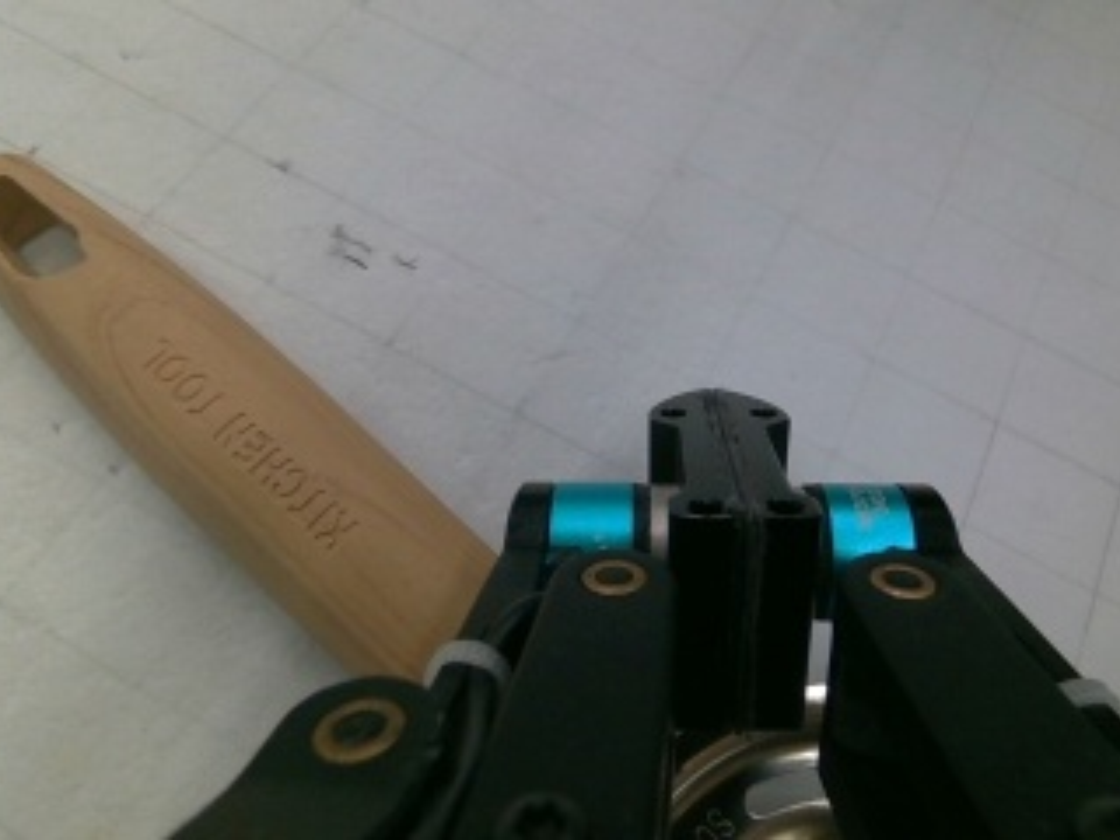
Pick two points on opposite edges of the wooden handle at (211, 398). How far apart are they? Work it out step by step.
Physical size ≈ 2.2 cm
Opposite edges: (149, 465), (264, 342)
Size in pixels = √((264 − 149)² + (465 − 342)²) = 168 px
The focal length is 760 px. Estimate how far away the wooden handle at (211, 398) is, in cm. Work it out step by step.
Distance = focal length × physical size ÷ size in pixels = 760 × 2.2 ÷ 168 = 10.0 cm
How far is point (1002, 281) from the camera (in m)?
0.14
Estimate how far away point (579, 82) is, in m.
0.15
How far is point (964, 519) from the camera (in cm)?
12.5
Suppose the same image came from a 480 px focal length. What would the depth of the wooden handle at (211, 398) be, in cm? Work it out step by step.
Distance = focal length × physical size ÷ size in pixels = 480 × 2.2 ÷ 168 = 6.3 cm
